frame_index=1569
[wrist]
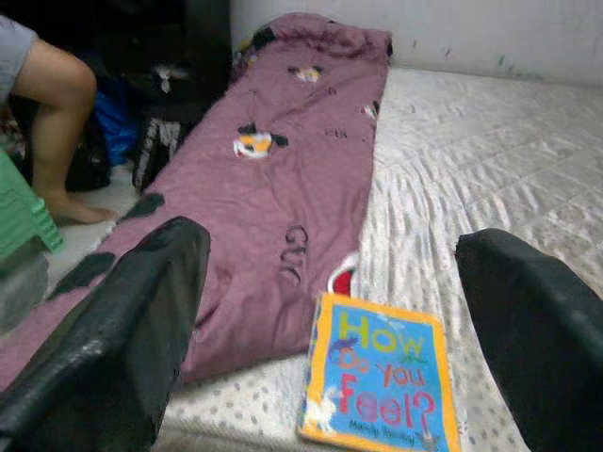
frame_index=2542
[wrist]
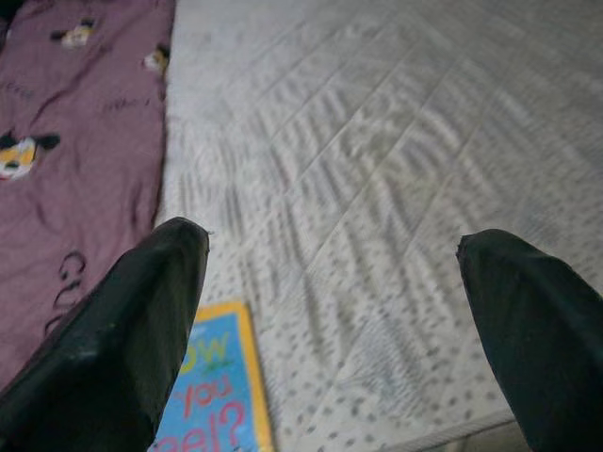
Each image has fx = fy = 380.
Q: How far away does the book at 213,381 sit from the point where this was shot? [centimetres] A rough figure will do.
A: approx. 39 centimetres
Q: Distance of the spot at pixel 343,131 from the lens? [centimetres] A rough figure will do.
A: approx. 64 centimetres
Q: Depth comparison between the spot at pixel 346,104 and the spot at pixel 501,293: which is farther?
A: the spot at pixel 346,104
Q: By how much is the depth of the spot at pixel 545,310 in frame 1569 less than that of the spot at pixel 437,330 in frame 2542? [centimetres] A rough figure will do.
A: 34 centimetres
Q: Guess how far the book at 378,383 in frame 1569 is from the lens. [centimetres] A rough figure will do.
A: approx. 43 centimetres
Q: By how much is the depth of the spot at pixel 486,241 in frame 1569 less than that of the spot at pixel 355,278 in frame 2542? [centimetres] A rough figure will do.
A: 37 centimetres
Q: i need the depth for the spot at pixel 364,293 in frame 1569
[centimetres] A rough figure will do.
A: approx. 55 centimetres
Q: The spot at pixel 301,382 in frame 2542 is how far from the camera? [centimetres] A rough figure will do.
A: approx. 39 centimetres
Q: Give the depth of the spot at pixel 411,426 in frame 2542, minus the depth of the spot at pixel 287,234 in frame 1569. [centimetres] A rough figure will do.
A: -26 centimetres
